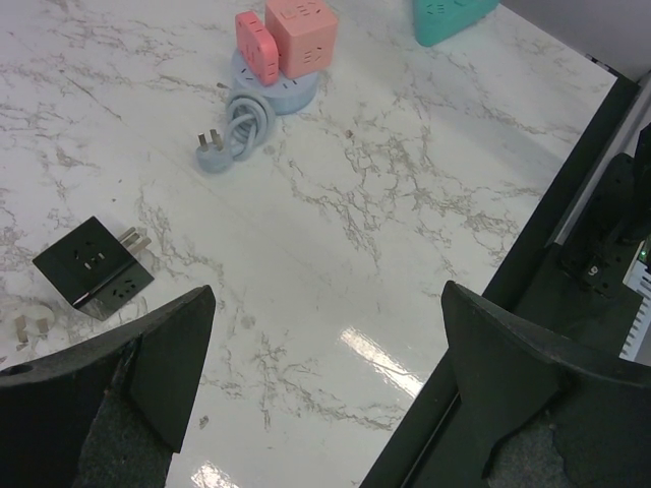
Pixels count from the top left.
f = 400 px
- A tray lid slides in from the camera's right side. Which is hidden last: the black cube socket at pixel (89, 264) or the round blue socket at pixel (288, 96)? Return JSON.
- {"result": "the black cube socket"}
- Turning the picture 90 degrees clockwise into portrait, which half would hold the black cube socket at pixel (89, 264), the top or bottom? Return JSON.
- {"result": "top"}
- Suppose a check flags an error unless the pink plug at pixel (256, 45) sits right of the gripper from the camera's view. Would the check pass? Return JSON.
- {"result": "no"}
